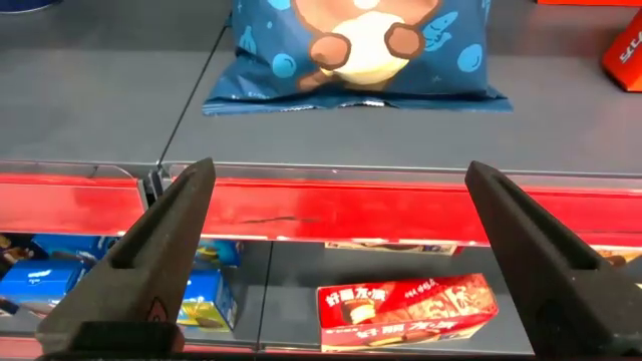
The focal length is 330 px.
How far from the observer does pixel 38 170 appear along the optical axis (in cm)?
19.7

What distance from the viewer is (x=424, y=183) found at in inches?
7.53

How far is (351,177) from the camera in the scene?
19.2 centimetres

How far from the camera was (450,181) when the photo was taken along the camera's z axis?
0.191 metres

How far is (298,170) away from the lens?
0.629 ft

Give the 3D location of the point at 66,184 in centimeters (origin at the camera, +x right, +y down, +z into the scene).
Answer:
(-15.4, 0.2, 19.8)

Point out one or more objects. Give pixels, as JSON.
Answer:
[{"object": "blue bear-print bag", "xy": [356, 50]}, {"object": "red box", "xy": [406, 311]}]

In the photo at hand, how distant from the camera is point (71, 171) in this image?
197mm

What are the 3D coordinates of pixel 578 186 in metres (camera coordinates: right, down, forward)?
(0.150, 0.003, 0.189)

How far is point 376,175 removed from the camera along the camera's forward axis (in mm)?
191

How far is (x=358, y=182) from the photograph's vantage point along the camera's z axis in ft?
0.631
